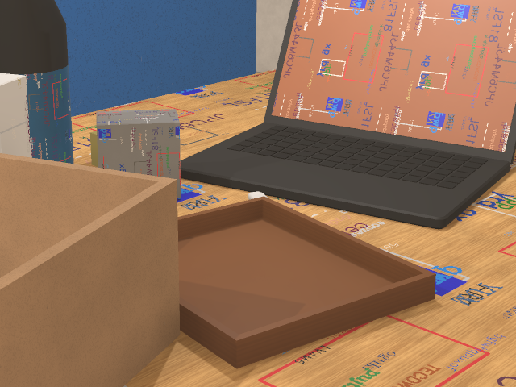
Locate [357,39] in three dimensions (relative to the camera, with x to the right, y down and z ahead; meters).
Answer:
(0.118, -0.182, 1.228)

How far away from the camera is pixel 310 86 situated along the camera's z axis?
1245 mm

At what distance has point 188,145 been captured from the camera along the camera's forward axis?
121.2cm

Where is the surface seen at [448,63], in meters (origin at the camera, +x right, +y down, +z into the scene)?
(0.215, -0.147, 1.172)

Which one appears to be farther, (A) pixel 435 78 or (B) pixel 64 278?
(A) pixel 435 78

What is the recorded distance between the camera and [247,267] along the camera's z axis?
34.21 inches

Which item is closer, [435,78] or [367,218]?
[367,218]

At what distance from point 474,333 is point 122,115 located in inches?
17.07

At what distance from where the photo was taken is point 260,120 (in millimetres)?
1318

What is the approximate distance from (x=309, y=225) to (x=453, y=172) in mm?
233

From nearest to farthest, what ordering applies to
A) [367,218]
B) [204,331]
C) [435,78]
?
[204,331], [367,218], [435,78]

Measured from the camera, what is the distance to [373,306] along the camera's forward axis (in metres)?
0.78

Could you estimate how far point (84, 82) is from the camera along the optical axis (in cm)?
153.7

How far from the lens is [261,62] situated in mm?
4800

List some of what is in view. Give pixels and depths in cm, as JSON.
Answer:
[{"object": "tray", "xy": [282, 280], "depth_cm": 84.5}]

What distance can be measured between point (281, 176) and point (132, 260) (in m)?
0.41

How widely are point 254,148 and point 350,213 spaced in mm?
193

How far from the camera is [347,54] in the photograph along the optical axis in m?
1.23
